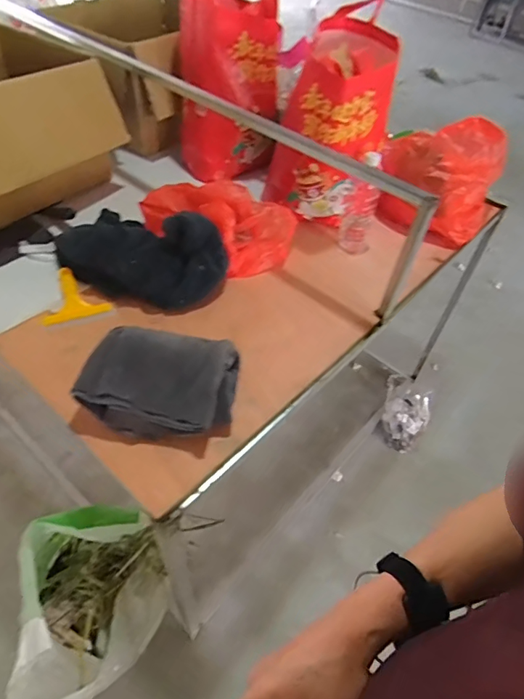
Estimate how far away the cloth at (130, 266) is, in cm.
94.9
